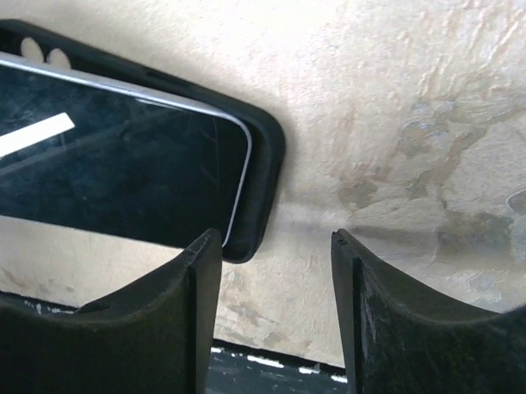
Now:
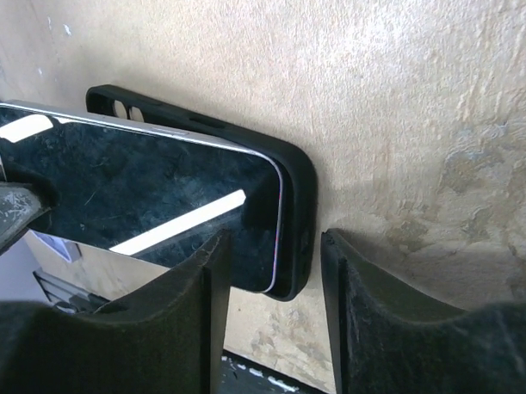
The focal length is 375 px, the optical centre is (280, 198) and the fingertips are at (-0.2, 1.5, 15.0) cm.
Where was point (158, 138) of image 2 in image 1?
[108, 93]
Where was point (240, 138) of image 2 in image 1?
[214, 100]
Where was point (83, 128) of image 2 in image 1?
out of view
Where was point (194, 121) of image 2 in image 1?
[152, 77]
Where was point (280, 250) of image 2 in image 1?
[237, 214]
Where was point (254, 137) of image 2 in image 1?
[222, 98]
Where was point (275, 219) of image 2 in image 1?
[237, 184]
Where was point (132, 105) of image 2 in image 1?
[55, 47]
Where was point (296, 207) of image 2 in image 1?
[263, 171]
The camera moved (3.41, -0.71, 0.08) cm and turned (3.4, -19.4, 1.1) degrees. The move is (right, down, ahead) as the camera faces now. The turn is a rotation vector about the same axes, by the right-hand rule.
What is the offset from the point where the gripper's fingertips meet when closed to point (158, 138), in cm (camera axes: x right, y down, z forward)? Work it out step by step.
In image 1: (108, 93)
Lens distortion: small
With the camera's turn undone = (108, 93) rotated by (-3.4, 19.4, -1.1) degrees = (245, 127)
Disparity in x = 245 − 158 = 87 px
Pixels from centre = 245 − 280 = -35 px
Depth = (focal length × move right − pixels from centre × move ahead) ÷ disparity = (375 × 3.41 − (-35) × 0.08) ÷ 87 = (1278.75 − (-2.8)) ÷ 87 = 1281.55 ÷ 87 = 14.7 cm
Right of the camera = (x − centre x) × depth ÷ focal length = (158 − 280) × 14.7 ÷ 375 = -4.8 cm
Down from the camera = (y − centre y) × depth ÷ focal length = (138 − 198) × 14.7 ÷ 375 = -2.4 cm
Offset = (right, down, depth) − fingertips = (-4.8, -2.4, 14.7) − (-0.2, 1.5, 15.0) = (-4.6, -3.9, -0.3) cm
Between the fingers? no
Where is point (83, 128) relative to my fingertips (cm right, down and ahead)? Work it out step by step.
In image 1: out of view, so can't triangulate
Depth ≈ 16.4 cm
Right of the camera = (x − centre x) × depth ÷ focal length = (83 − 280) × 16.4 ÷ 375 = -8.6 cm
Down from the camera = (y − centre y) × depth ÷ focal length = (128 − 198) × 16.4 ÷ 375 = -3.1 cm
Offset = (right, down, depth) − fingertips = (-8.6, -3.1, 16.4) − (-0.2, 1.5, 15.0) = (-8.4, -4.6, 1.4) cm
Between the fingers? no
